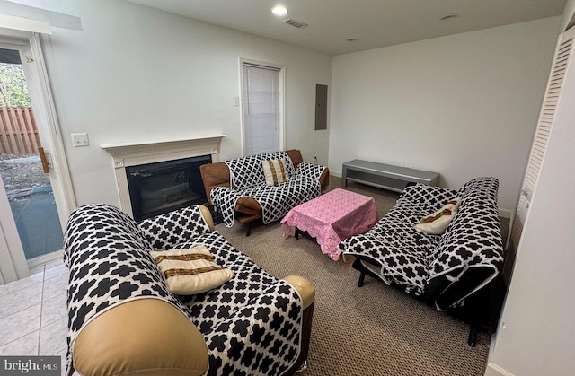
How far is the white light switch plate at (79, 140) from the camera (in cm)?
241.4
